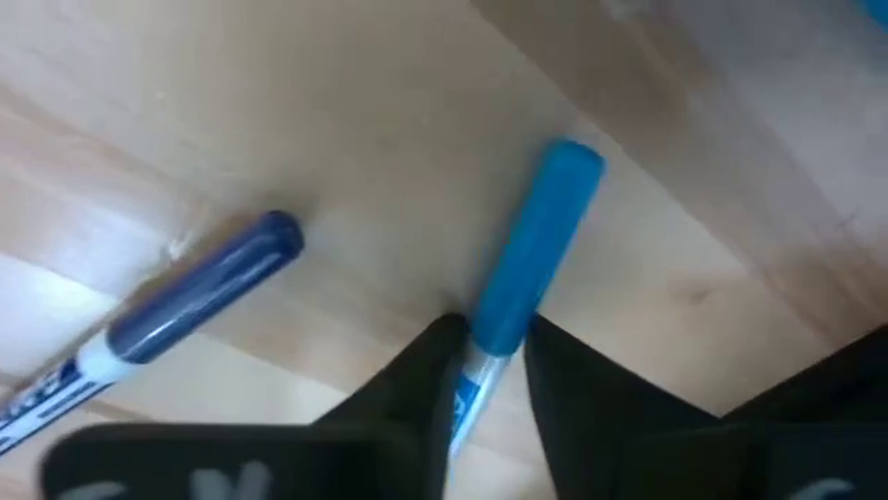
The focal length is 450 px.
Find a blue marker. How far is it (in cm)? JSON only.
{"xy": [140, 335], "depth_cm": 8.8}
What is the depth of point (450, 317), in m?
0.102
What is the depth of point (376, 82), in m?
0.074
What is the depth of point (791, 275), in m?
0.104
